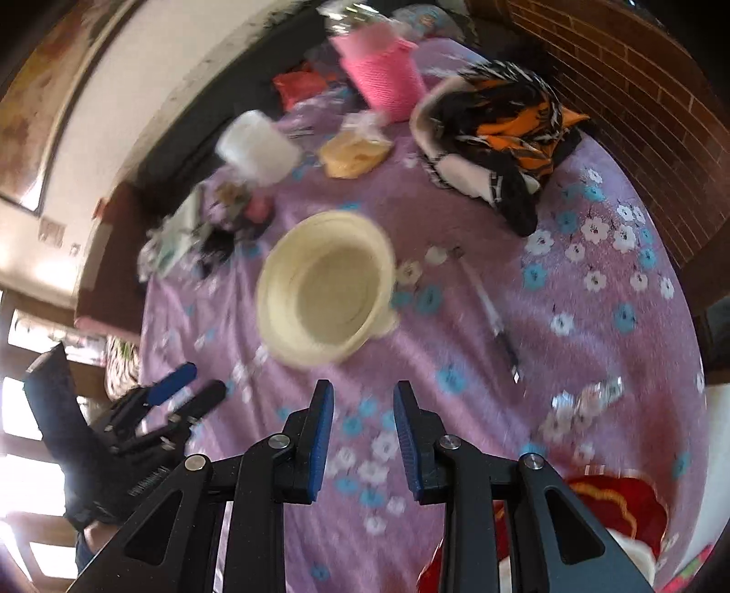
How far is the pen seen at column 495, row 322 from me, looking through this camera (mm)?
The camera is 205 millimeters from the pen seen at column 495, row 322.
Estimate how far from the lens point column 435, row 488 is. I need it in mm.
The camera is 64 millimeters from point column 435, row 488.
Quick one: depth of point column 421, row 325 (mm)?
It's about 234 millimeters away.
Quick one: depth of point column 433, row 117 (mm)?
Depth: 226 millimeters.
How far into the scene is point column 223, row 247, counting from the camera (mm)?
Estimated at 396 millimeters.
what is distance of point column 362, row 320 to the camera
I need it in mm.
Maybe 264 millimeters.
